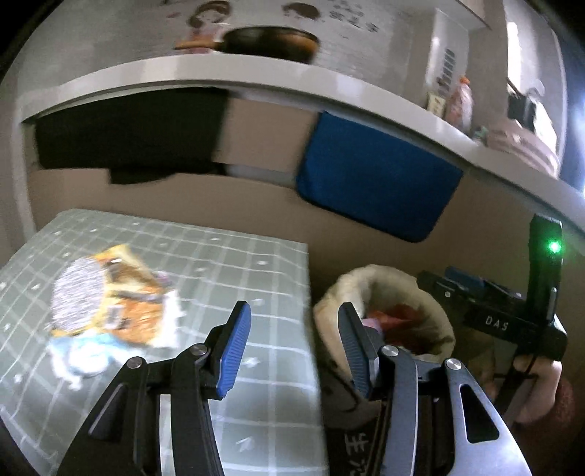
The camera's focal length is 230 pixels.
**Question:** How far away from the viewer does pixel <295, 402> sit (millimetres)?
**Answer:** 193 mm

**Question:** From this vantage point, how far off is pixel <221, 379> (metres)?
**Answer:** 0.065 m

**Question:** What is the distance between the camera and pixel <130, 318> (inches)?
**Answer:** 7.4 in

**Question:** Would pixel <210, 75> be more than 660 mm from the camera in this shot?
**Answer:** No

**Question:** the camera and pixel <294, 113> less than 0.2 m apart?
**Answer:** No

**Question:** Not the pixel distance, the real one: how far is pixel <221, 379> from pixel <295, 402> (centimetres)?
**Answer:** 17.5 cm

